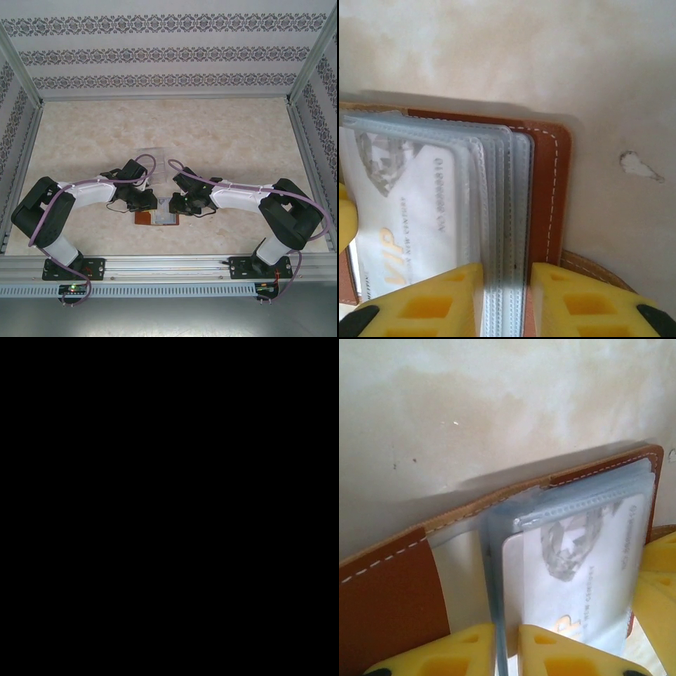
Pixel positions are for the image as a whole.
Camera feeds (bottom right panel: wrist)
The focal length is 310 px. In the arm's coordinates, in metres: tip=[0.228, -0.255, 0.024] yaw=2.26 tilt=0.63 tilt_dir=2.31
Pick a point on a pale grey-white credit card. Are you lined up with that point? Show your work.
Pale grey-white credit card: pixel (587, 564)
Spot straight below the gripper: (507, 638)
Error right in the image ~ 0.027 m
Error up in the image ~ 0.020 m
Image right, in the arm's axes = (cos(yaw), sin(yaw)) = (cos(2.26), sin(2.26)) = (-0.636, 0.772)
Image up, in the arm's axes = (-sin(yaw), cos(yaw)) = (-0.772, -0.636)
Move = error right * image right + error up * image up = 0.027 * (-0.636, 0.772) + 0.020 * (-0.772, -0.636) = (-0.033, 0.008) m
New position = tip + move = (0.228, -0.255) + (-0.033, 0.008) = (0.195, -0.247) m
Distance to move = sqrt((-0.033)**2 + 0.008**2) = 0.034 m
Lined up (within 0.02 m)? 0.034 >= 0.02, so no
